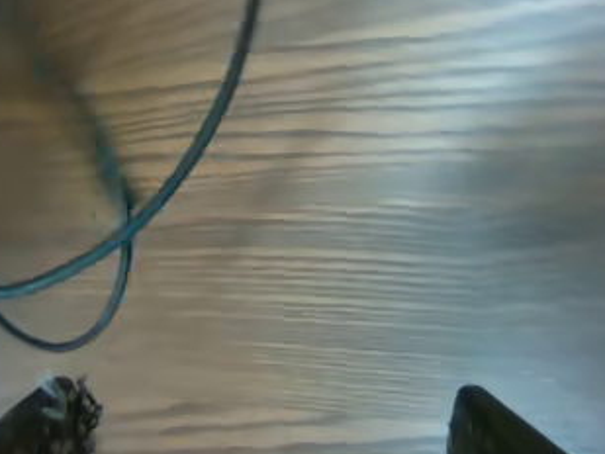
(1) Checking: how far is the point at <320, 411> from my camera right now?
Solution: 0.293 meters
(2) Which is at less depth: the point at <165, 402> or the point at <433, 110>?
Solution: the point at <433, 110>
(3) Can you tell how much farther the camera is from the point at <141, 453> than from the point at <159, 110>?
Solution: 0.056 meters
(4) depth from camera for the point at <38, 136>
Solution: 0.317 meters
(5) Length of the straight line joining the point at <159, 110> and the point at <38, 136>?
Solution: 0.076 meters
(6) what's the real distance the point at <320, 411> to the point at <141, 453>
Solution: 0.112 meters
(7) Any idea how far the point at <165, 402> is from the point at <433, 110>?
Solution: 0.199 meters
